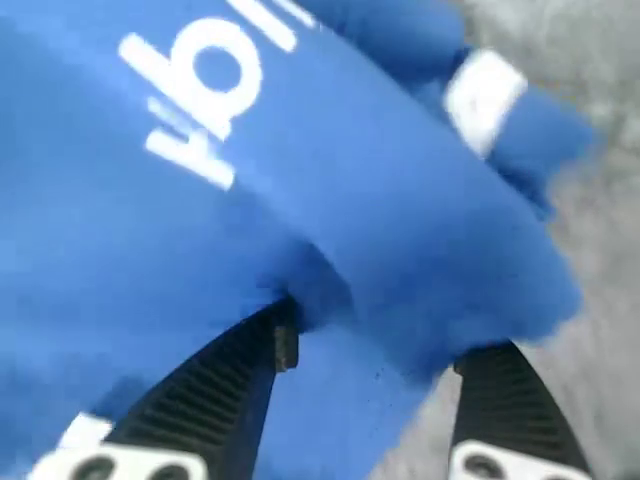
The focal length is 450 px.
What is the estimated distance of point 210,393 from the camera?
3.64 inches

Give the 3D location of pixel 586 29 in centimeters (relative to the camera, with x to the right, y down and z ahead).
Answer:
(5.9, -4.5, 10.0)

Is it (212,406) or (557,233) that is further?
(557,233)

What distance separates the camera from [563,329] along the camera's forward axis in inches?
5.51

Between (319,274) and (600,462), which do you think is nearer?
(319,274)

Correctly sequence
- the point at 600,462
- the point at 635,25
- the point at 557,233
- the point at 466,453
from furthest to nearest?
the point at 600,462 → the point at 557,233 → the point at 635,25 → the point at 466,453

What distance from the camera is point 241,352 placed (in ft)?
0.349

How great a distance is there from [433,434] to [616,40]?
13.5cm

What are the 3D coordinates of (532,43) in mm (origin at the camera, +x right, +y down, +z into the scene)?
(48, -43, 102)

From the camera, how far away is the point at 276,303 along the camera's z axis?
0.130 metres

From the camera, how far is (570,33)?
0.329 feet

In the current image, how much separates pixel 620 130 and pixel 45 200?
148 mm

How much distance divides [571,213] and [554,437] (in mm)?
64

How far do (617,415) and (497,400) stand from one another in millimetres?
99

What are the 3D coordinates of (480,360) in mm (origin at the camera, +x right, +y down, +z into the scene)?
(38, 29, 106)

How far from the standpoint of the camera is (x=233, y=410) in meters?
0.089

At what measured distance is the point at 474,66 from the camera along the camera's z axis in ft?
0.345

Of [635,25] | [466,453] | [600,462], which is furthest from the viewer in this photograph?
[600,462]

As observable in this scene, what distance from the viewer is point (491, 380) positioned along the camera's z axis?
0.320 ft

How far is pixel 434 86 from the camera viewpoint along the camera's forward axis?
11.0 centimetres

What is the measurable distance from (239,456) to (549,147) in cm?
9.9

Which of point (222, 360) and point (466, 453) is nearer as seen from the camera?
point (466, 453)

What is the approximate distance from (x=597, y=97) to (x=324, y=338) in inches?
3.71
